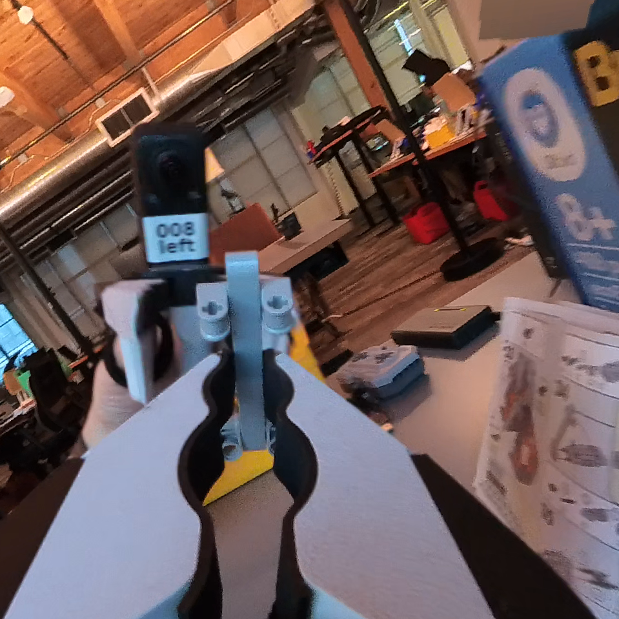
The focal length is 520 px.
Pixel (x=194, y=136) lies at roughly 31.4 centimetres from the camera.
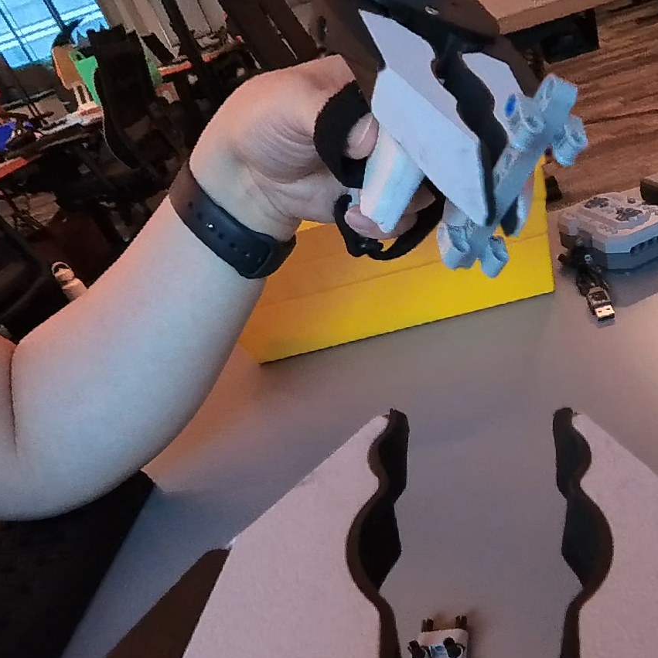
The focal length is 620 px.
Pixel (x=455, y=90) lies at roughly 26.5 centimetres from the camera.
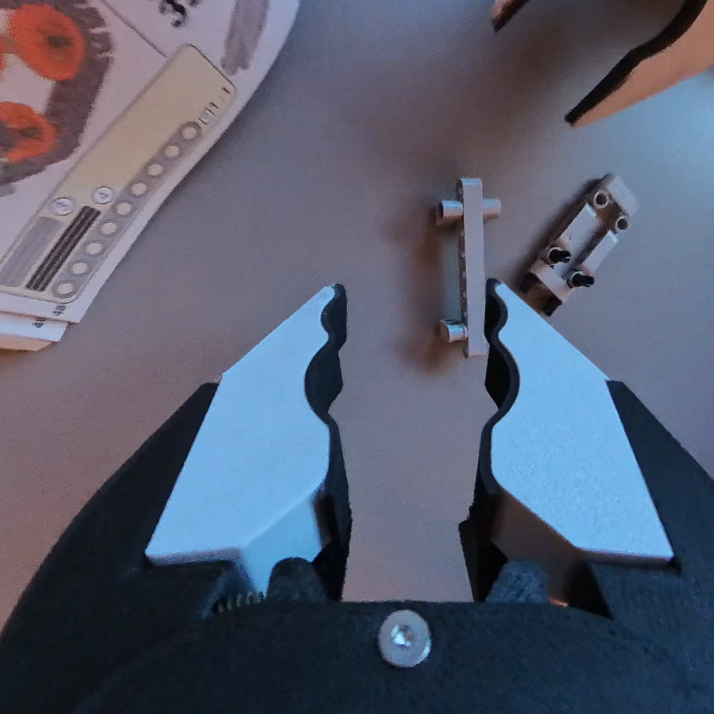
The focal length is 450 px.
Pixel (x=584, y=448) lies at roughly 7.4 centimetres from the camera.
